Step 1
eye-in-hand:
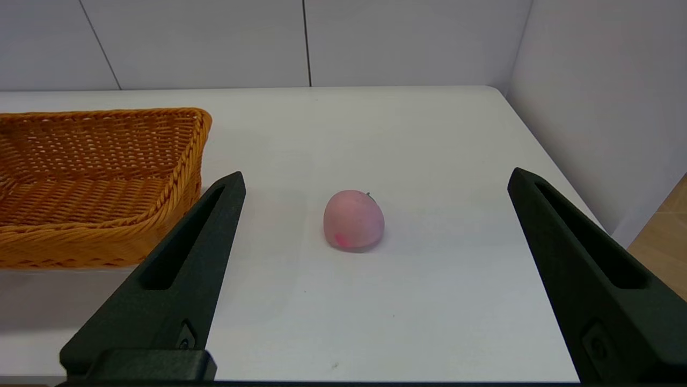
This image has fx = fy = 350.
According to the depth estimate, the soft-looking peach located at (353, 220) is 335 mm from the camera.
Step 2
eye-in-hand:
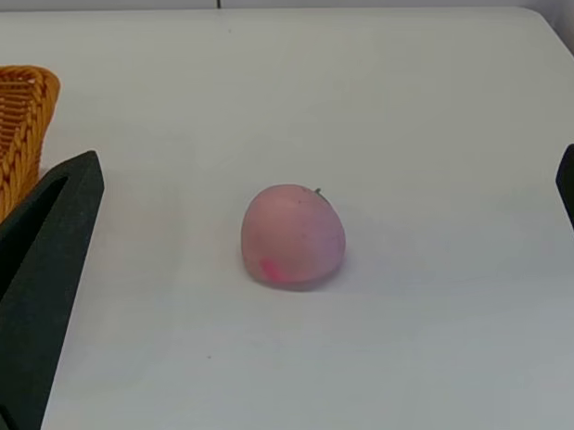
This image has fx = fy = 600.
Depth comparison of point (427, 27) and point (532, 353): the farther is point (427, 27).
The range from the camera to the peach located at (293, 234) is 337 mm.
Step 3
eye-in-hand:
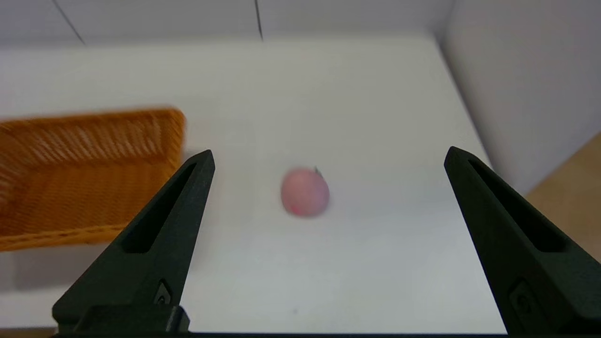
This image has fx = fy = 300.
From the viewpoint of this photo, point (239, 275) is 364 mm away.
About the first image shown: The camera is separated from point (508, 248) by 352 mm.
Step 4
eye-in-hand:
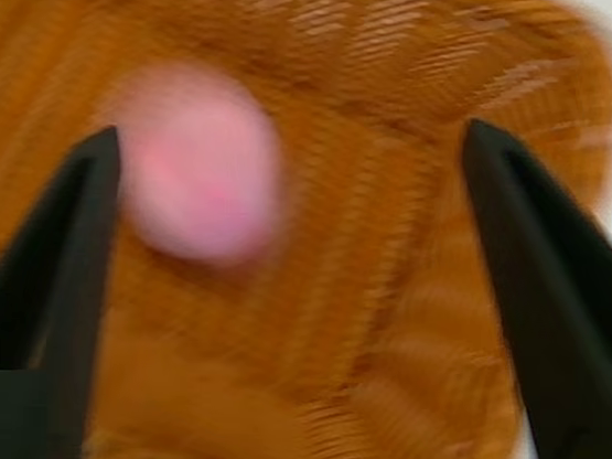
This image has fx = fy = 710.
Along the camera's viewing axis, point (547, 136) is 249 mm out.
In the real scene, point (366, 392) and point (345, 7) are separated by 150 mm, point to point.
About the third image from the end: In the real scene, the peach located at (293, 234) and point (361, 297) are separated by 56 mm, point to point.
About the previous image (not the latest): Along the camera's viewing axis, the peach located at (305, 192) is 378 mm out.
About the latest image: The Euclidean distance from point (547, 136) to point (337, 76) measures 91 mm.
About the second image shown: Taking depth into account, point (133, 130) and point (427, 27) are 339 mm apart.
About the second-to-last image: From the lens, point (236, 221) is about 406 mm away.
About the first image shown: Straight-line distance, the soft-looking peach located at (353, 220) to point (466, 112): 367 mm.
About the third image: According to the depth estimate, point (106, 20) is 615 mm from the camera.
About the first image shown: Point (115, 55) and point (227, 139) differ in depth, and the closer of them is point (227, 139).
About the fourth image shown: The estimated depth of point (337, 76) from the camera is 300 mm.
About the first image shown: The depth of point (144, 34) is 629 mm.
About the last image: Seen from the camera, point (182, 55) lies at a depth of 309 mm.
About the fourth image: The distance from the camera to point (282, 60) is 301 mm.
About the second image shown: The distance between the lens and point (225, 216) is 409 mm.
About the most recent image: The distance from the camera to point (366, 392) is 292 mm.
